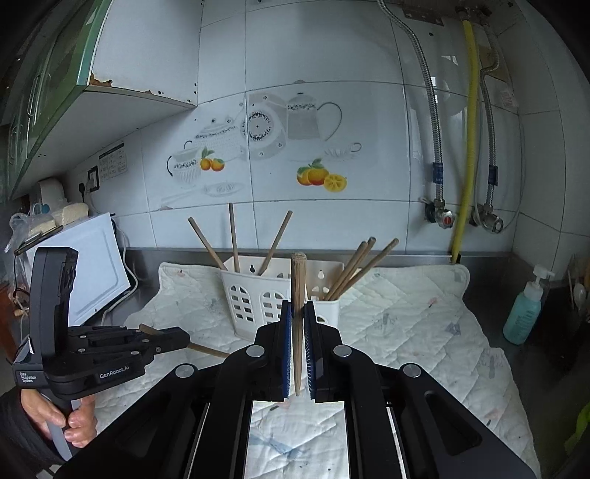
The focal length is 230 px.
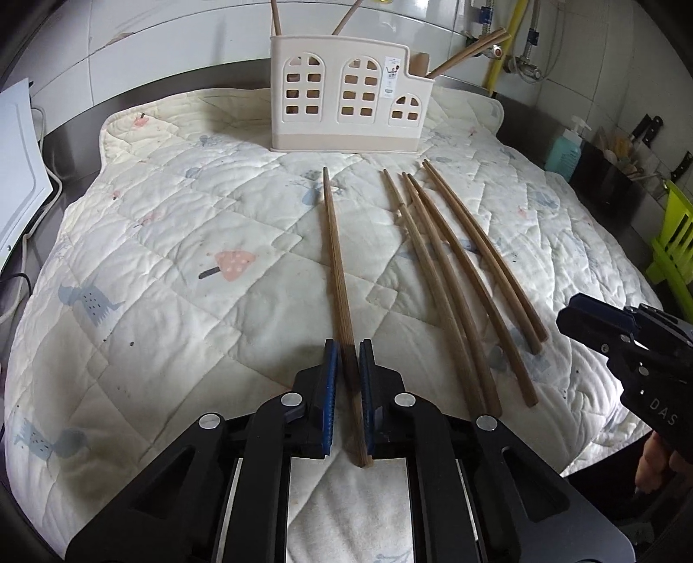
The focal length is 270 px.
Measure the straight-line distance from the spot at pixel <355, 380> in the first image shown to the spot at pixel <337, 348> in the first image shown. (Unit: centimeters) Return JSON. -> {"value_cm": 1.8}
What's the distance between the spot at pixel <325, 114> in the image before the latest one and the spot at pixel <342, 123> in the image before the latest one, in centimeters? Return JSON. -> {"value_cm": 3.8}
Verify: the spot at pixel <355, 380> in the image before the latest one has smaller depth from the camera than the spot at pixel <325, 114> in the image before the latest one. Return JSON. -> {"value": true}
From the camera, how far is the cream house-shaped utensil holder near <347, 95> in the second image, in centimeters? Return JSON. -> {"value_cm": 24.3}
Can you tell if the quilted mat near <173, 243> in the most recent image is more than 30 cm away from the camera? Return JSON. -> {"value": false}
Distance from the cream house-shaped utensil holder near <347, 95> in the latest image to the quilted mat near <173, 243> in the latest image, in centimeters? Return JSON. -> {"value_cm": 22.9}
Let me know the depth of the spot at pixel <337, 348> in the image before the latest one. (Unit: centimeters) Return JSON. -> {"value_cm": 7.9}
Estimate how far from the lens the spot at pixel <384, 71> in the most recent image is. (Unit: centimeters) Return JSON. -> {"value_cm": 22.4}
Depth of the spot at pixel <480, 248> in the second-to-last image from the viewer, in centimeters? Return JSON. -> {"value_cm": 40.6}
